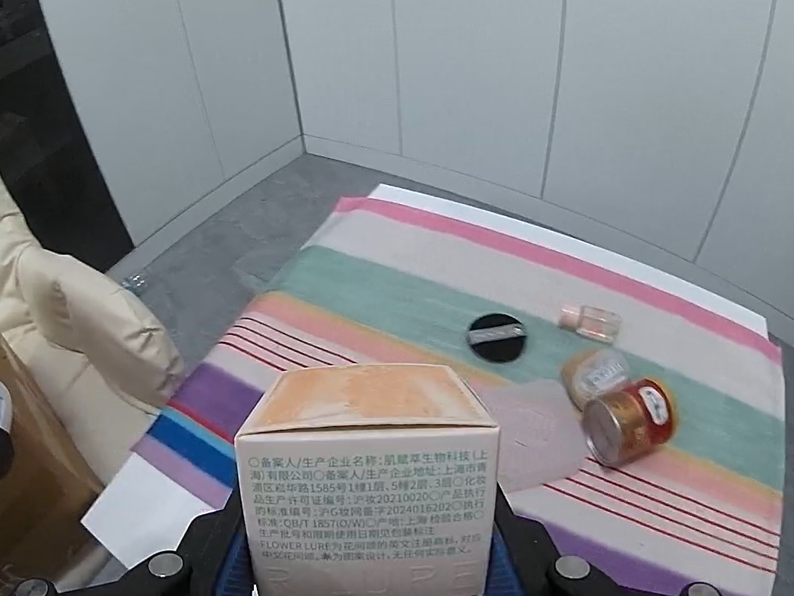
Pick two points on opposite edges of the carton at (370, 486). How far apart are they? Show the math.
Actual span ≈ 5.0 cm
Edge pixels: (240, 486), (495, 486)
Span in the image = 495 − 240 = 255 px
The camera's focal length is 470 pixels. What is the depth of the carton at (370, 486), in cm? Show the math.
Depth = focal length × actual span ÷ span in the image = 470 × 5.0 ÷ 255 = 9.2 cm
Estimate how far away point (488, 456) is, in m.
0.085
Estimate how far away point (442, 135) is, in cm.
124.7
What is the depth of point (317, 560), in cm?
8.8
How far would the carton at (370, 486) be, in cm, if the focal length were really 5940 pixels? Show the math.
Depth = focal length × actual span ÷ span in the image = 5940 × 5.0 ÷ 255 = 116.5 cm
